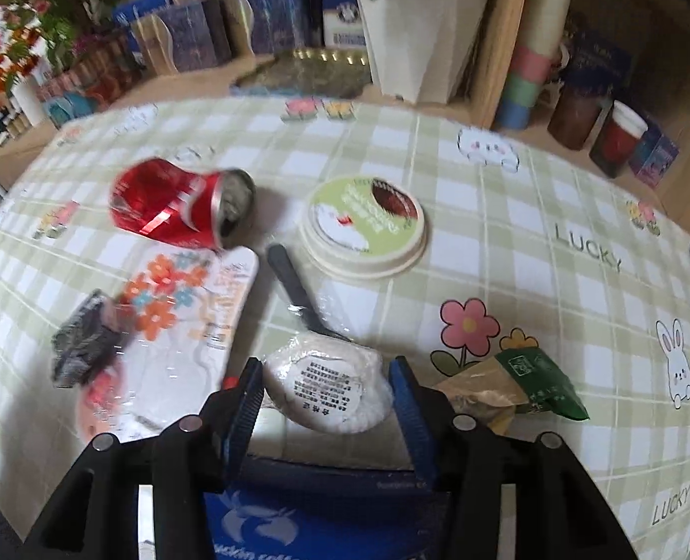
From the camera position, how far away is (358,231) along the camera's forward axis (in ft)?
0.631

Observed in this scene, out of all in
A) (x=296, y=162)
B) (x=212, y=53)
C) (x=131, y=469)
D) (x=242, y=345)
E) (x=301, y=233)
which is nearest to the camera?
(x=131, y=469)

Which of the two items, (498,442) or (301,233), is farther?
(301,233)

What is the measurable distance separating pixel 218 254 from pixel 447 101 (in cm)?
37.1

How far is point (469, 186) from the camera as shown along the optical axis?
0.801 feet

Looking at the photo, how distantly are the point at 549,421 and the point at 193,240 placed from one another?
24.8 cm

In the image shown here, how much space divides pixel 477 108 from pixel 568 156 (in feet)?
0.547

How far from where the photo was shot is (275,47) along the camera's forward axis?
475 millimetres

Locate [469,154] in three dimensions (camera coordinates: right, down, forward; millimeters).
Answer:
(124, -124, 269)

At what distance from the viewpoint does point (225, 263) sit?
19.3cm

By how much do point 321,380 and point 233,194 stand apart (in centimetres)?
12.9

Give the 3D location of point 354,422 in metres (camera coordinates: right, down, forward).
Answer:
(0.004, 0.053, 0.106)

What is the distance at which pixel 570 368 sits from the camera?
16.5 centimetres

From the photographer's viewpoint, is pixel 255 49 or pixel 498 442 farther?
pixel 255 49

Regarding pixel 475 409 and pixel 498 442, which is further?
pixel 475 409

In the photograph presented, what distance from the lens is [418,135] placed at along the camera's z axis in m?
0.281

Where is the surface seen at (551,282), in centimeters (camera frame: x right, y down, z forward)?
(15.9, 0.0, 19.8)

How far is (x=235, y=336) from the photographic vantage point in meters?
0.174

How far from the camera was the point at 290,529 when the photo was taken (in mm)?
94

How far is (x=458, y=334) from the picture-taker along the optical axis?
0.178 metres

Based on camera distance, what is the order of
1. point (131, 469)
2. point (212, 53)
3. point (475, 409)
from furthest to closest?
point (212, 53)
point (475, 409)
point (131, 469)

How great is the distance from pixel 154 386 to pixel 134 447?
10.0cm

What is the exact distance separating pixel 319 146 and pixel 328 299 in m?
0.157
